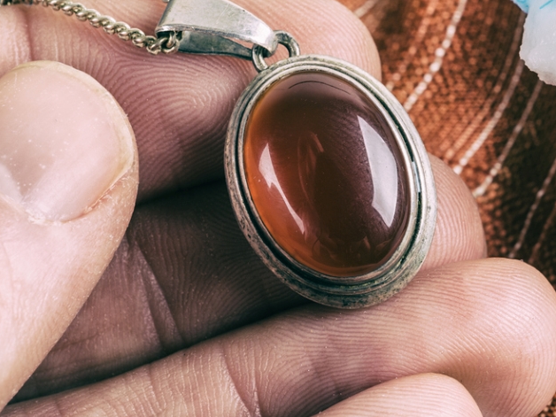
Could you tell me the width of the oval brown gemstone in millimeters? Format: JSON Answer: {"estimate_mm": 13}
